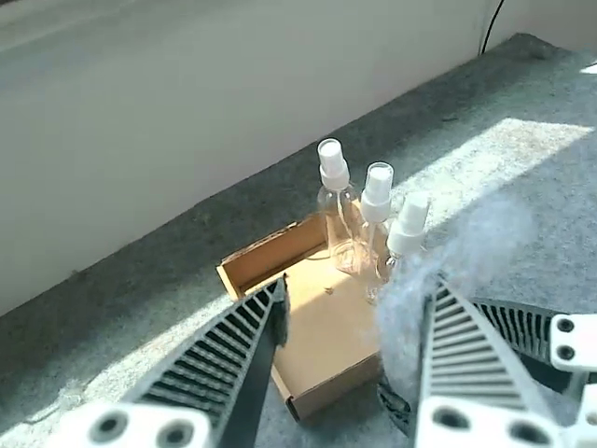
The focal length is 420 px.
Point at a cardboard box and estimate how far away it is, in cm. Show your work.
Location: (328, 358)
Opposite edges: (269, 236), (348, 390)
Apparent size = √((348 − 269)² + (390 − 236)²) = 173 px
Physical size ≈ 15.0 cm
Distance = focal length × physical size / apparent size = 420 × 15.0 / 173 = 36.4 cm
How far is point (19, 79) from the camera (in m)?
0.361
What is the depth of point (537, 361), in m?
0.142
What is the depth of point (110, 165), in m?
0.459
